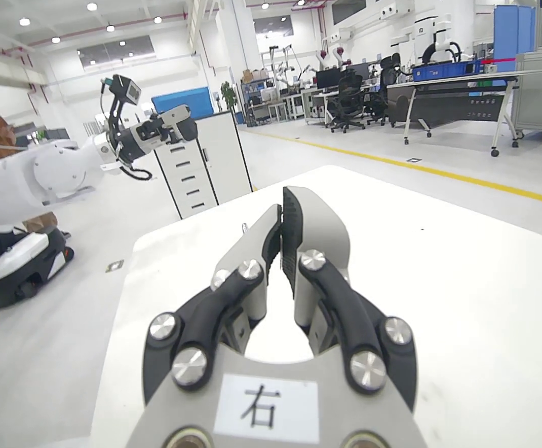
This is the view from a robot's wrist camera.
is pixel (412, 117) further away than 20 feet from cam
(Y/N) -> N.
is pixel (243, 177) further away than 3 feet from cam
(Y/N) -> Y.
is pixel (220, 196) further away than 20 feet from cam
(Y/N) -> N.
is pixel (438, 126) further away than 6 feet from cam
(Y/N) -> Y.
